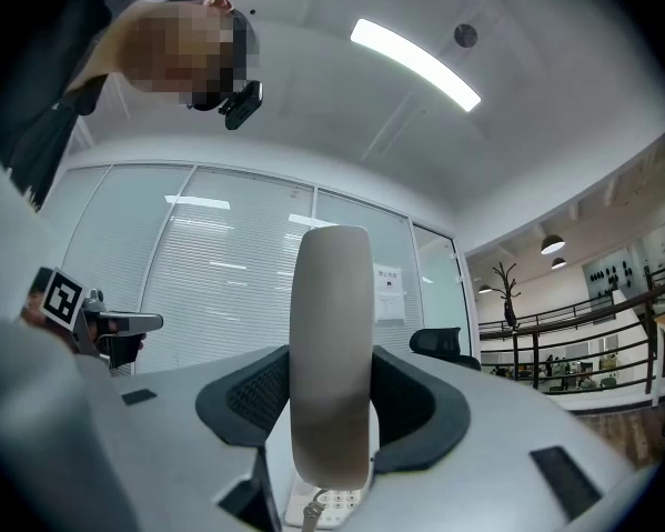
The surface at (x=419, y=153) sits deeper in the scene than the surface at (x=396, y=295), by 0.7 m.
The extra depth of the surface at (x=346, y=214) over the surface at (x=325, y=373) is 1.4 m.
In camera coordinates, the surface at (x=423, y=128) has a depth of 1.6 m.
Of the surface at (x=426, y=158) and the surface at (x=304, y=328), nearest the camera position is the surface at (x=304, y=328).
Measured in 3D, the distance from the surface at (x=396, y=295) to the handset at (x=332, y=342) is 1.4 m.
In the real scene, the surface at (x=426, y=158) and the surface at (x=346, y=214) are separated by 1.8 m, point to point.
